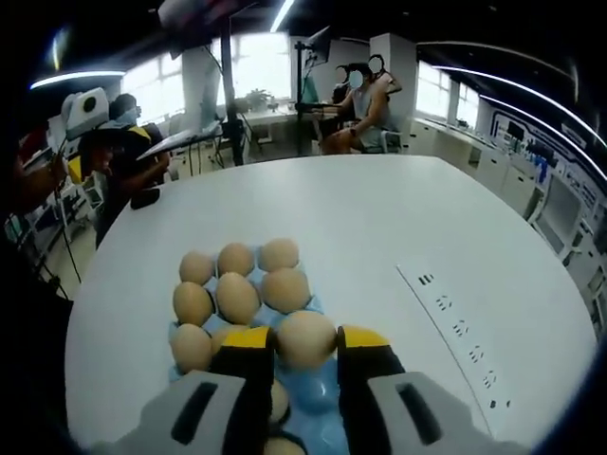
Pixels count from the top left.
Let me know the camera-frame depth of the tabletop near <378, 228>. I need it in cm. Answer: 31.1 cm
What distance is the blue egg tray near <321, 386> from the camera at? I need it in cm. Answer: 12.0 cm
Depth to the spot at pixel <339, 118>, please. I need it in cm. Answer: 180.8 cm
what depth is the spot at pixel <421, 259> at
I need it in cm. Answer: 25.6 cm
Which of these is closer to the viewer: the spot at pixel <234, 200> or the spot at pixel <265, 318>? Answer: the spot at pixel <265, 318>
